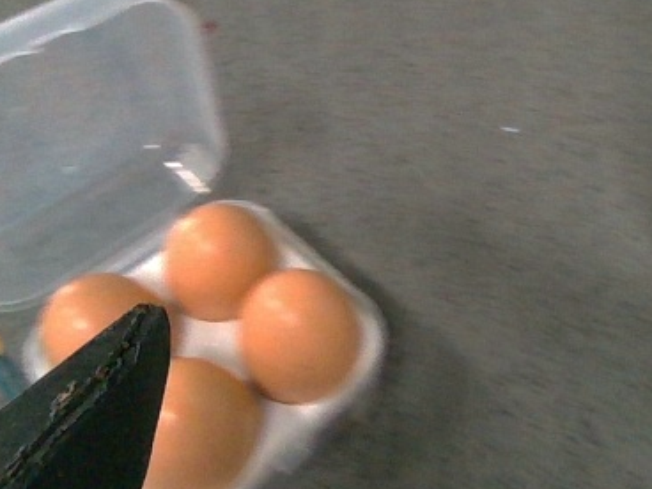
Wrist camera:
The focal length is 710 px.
Can I get the width of the egg at <300, 326>? Write numbers in words.
Four centimetres

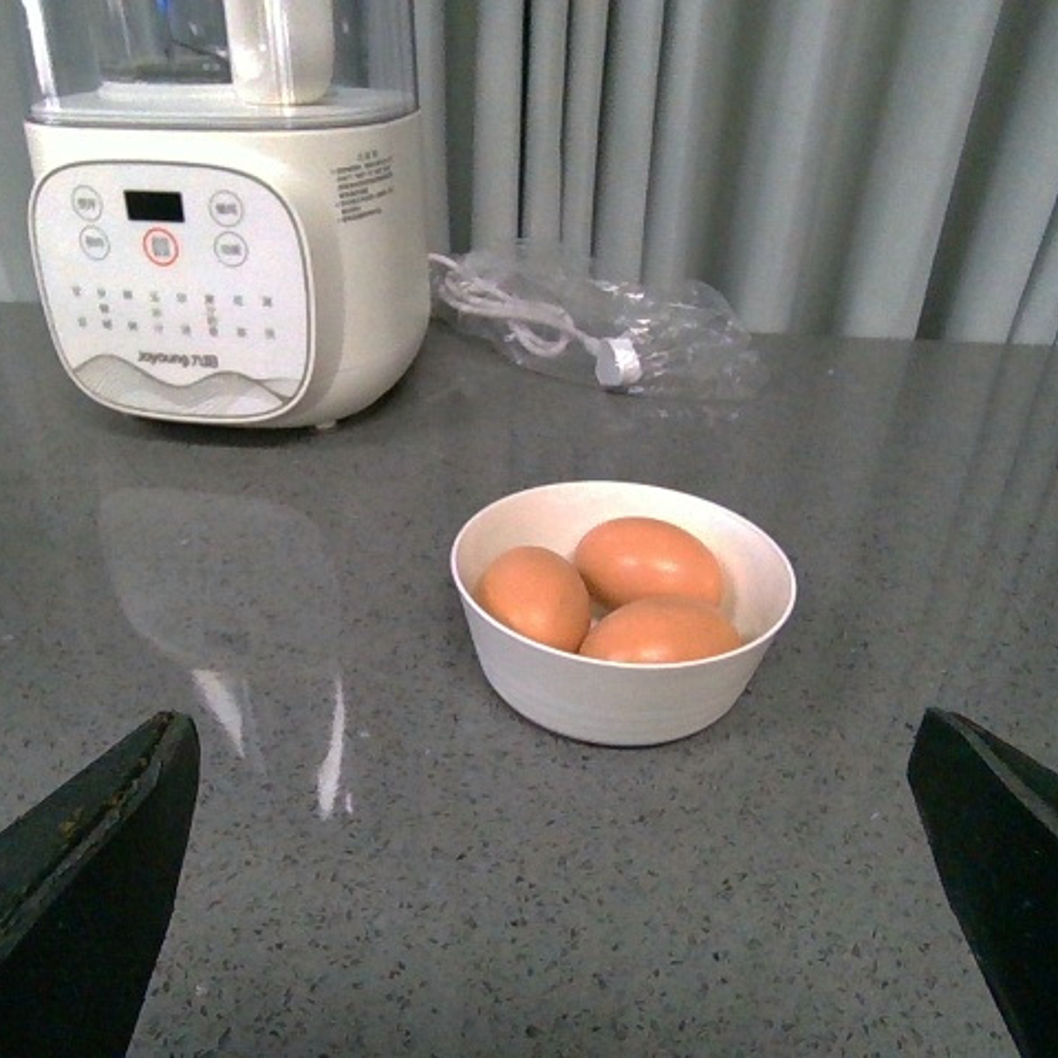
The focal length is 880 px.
Can I get the width of the bowl at <609, 704>? Write numbers in words.
Eleven centimetres

